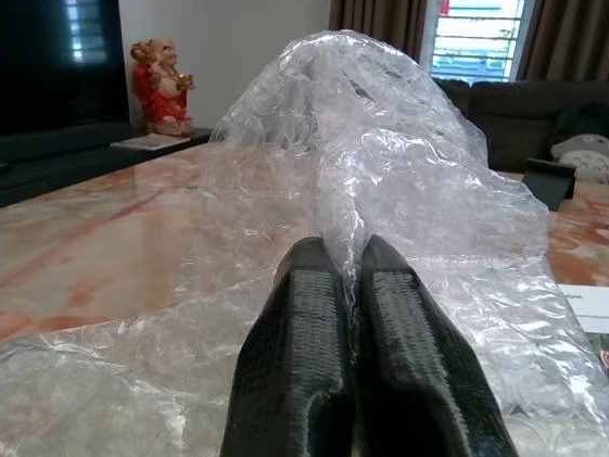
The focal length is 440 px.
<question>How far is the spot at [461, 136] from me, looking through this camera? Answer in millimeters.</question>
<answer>139 mm</answer>
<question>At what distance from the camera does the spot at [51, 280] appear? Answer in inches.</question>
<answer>14.3 in</answer>
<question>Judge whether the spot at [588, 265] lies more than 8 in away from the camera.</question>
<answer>yep</answer>
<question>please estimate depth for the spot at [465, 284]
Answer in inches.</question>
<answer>4.7 in</answer>
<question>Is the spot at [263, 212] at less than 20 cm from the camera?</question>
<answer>yep</answer>
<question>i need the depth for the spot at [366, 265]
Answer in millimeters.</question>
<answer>79 mm</answer>
